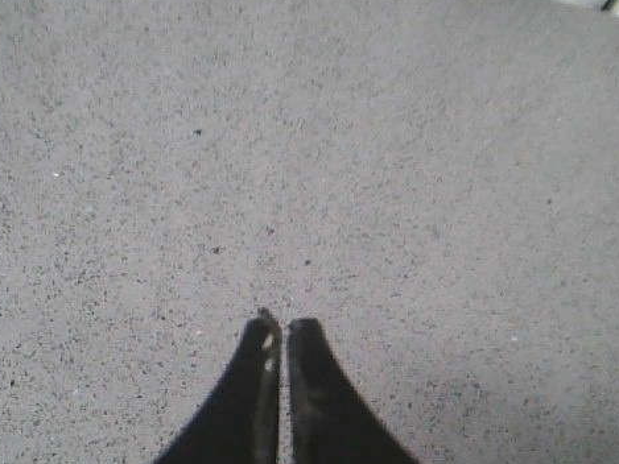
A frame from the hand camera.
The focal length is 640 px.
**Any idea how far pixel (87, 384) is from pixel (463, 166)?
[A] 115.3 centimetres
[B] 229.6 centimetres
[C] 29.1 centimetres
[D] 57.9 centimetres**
[C] 29.1 centimetres

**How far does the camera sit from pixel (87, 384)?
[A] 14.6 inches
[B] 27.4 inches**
[A] 14.6 inches

